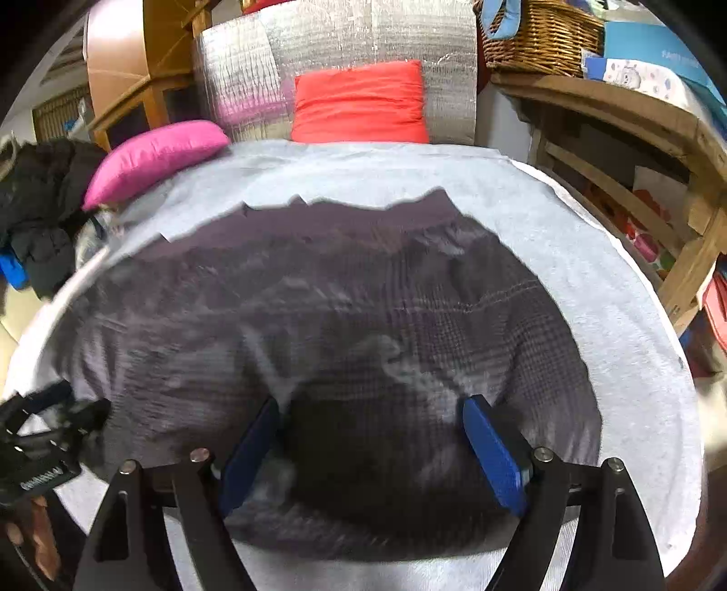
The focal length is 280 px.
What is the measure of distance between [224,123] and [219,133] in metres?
0.467

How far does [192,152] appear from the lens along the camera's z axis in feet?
1.519

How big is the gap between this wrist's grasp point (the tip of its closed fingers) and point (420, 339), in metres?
0.038

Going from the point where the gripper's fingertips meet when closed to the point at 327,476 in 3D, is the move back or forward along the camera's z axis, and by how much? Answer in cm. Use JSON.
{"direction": "back", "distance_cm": 3.0}

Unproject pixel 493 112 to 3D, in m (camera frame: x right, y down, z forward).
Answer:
(0.438, -0.712, 0.699)

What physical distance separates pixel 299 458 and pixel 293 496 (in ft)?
0.056

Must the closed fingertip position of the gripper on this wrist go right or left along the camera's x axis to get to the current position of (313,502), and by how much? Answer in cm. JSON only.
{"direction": "left", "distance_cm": 2.2}

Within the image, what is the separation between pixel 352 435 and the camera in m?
0.111

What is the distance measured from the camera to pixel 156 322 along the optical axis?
0.159 meters

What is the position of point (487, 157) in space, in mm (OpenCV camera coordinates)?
(271, -362, 510)

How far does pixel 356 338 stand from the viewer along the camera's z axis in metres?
0.140

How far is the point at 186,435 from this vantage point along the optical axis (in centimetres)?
10.7

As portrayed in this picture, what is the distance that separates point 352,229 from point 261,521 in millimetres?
214

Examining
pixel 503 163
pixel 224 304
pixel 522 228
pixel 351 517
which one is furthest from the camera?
pixel 503 163

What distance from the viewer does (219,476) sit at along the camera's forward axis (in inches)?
2.42

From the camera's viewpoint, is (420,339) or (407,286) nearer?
(420,339)

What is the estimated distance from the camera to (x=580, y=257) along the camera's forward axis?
0.242 meters

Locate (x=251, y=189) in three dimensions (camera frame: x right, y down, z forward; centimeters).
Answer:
(-21.7, -24.1, 45.2)

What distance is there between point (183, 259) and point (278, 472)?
211 millimetres

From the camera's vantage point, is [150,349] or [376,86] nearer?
[150,349]

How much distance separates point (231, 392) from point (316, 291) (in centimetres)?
7.6

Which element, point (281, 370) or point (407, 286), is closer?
point (281, 370)

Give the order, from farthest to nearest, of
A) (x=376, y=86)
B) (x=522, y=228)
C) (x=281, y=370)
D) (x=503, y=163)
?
(x=376, y=86) > (x=503, y=163) > (x=522, y=228) > (x=281, y=370)

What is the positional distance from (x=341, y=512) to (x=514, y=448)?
67 mm

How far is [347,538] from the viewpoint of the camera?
0.262ft

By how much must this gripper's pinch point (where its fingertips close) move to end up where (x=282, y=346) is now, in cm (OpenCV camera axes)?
(-4.4, -2.2, 0.8)

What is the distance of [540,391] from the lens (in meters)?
0.115
